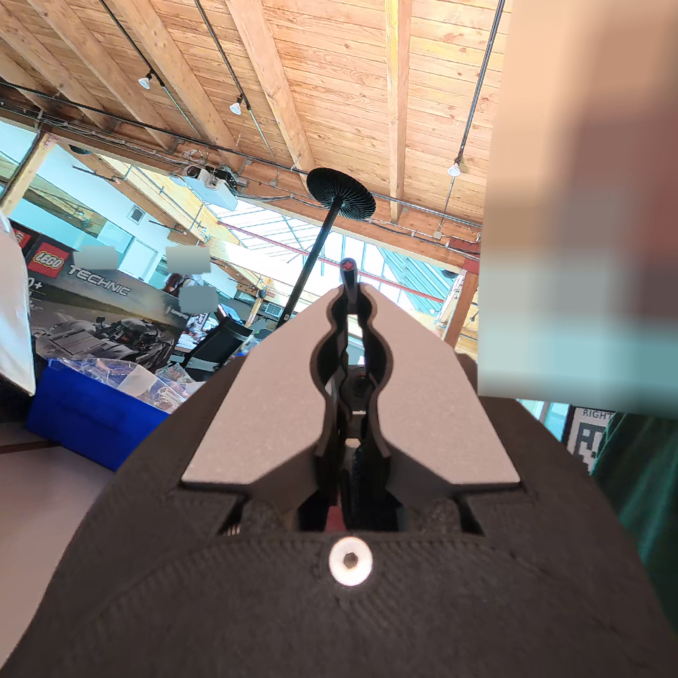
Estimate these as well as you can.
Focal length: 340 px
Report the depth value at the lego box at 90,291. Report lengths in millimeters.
550 mm
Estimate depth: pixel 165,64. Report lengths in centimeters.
344.4 cm
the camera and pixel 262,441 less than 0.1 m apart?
yep
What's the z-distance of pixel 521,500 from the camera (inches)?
2.4 in
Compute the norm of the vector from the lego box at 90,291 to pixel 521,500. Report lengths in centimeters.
64.9 cm
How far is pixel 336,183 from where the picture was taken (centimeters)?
173.4 cm
